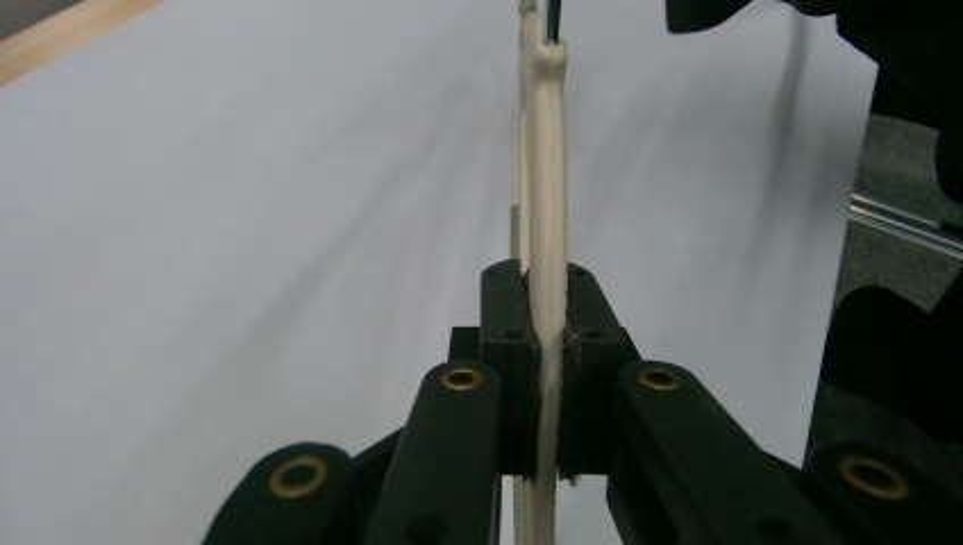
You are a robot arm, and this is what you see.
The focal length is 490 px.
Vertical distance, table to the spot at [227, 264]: 0.0 centimetres
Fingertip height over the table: 10.6 centimetres
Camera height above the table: 20.4 centimetres
